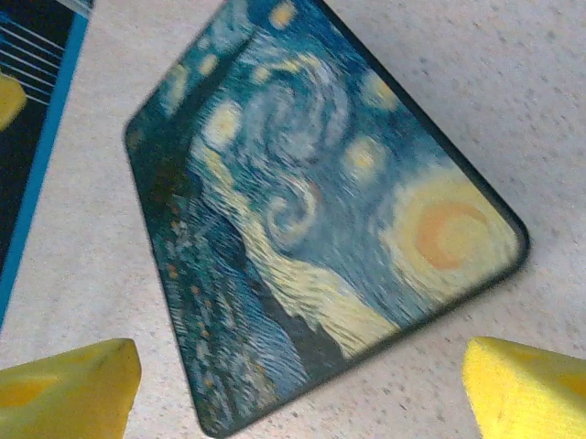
- please estimate depth for the lid at (311, 192)
Roughly is fine. Spell it out.
- One hundred seventy-three millimetres.
- Give the depth of the spot at (287, 398) relative to the camera. Roughly is fine. Spell it out.
- One hundred sixty-one millimetres.
- please estimate depth for the spot at (376, 117)
Roughly is fine. Spell it out.
- One hundred sixty-one millimetres.
- Depth check: which is nearer the camera, the spot at (512, 40) or the spot at (183, 95)?
- The spot at (512, 40).
- Compute the depth of the spot at (189, 91) in camera coordinates. Roughly is fine. Spell it out.
- Two hundred forty-seven millimetres.
